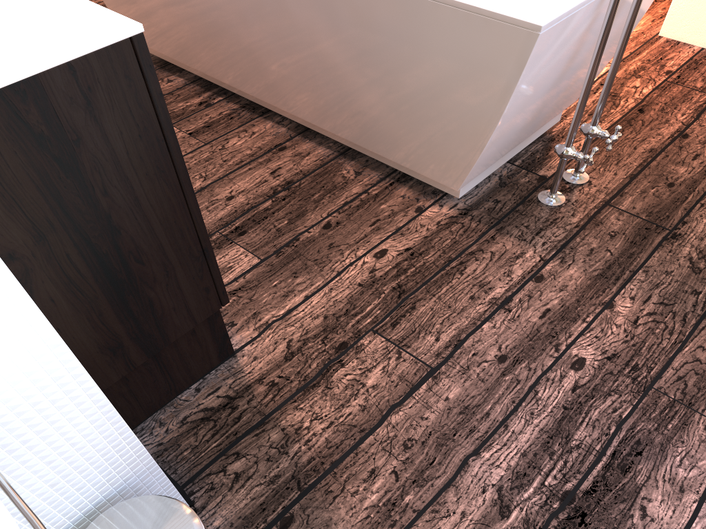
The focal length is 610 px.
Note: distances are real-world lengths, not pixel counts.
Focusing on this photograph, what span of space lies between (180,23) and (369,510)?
6.21 feet

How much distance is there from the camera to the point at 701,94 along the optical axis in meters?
2.41

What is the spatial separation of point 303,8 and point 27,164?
117cm

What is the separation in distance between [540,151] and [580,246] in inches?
19.6

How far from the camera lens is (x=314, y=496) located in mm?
1335

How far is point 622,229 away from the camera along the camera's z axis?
6.15ft

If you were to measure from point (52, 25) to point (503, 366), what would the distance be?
1.20 meters

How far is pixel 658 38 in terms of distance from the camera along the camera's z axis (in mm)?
2755

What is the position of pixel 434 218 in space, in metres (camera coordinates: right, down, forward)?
(0.26, -0.22, 1.93)

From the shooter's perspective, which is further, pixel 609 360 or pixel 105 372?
pixel 609 360

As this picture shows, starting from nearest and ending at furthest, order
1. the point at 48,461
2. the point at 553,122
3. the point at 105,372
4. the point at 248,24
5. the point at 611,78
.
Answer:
1. the point at 48,461
2. the point at 105,372
3. the point at 611,78
4. the point at 248,24
5. the point at 553,122

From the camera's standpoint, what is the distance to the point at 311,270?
1.79 m

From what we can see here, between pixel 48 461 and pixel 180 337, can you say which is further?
pixel 180 337

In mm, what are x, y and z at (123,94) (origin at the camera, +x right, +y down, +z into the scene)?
(-347, -295, 925)

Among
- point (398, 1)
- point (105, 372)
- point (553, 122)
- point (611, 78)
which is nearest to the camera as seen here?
point (105, 372)

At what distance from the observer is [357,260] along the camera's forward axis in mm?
1809

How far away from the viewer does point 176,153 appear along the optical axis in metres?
1.06

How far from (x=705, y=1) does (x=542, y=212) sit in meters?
1.46

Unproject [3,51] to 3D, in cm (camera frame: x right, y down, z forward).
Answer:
(-48, -33, 84)

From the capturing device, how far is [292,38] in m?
1.90

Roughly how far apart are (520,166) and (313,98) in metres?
0.74

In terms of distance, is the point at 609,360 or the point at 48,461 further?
the point at 609,360

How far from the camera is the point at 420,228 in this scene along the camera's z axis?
1901 mm
